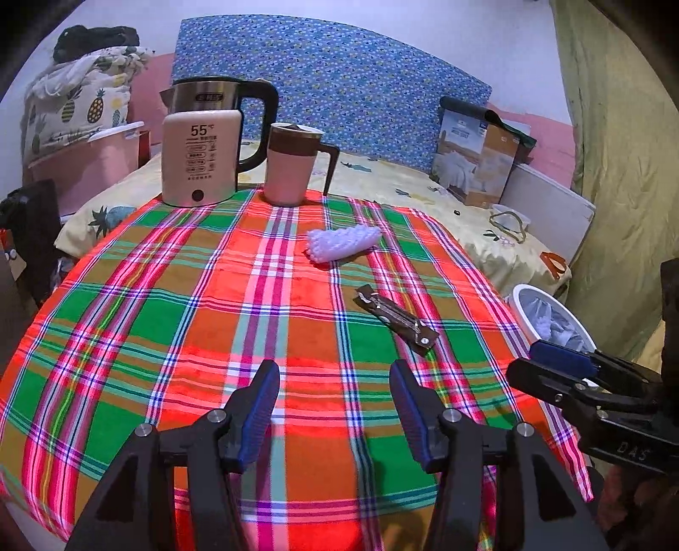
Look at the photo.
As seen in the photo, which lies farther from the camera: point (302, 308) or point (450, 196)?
It would be point (450, 196).
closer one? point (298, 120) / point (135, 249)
It's point (135, 249).
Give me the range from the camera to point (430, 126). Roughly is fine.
About 1222 mm from the camera.
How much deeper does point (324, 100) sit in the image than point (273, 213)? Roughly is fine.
Looks like 717 mm.
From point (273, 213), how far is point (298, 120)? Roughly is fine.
About 1111 mm.
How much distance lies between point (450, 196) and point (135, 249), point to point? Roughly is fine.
Estimated: 1304 mm.
